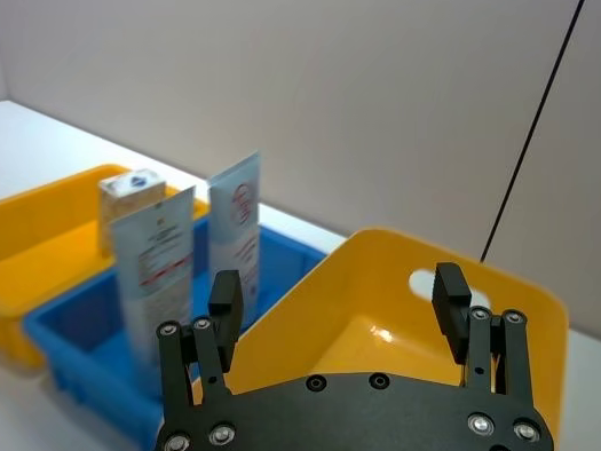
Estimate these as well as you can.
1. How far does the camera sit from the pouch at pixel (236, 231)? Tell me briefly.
Around 38.7 centimetres.
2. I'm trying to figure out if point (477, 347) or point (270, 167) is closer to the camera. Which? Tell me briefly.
Point (477, 347) is nearer the lens.
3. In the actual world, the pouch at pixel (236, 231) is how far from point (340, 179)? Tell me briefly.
21.4 centimetres
